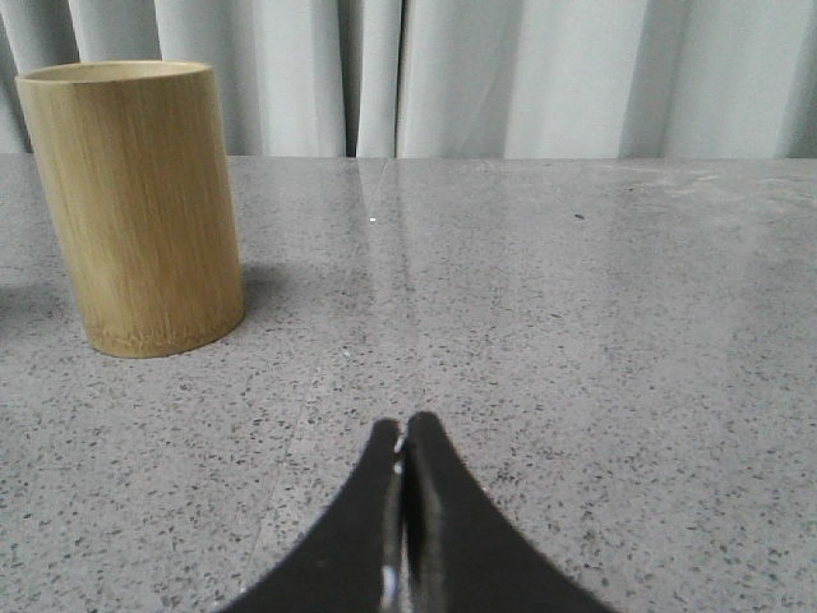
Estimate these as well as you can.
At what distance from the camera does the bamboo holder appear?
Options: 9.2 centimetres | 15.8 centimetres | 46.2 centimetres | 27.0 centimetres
27.0 centimetres

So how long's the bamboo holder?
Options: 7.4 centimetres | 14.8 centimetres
14.8 centimetres

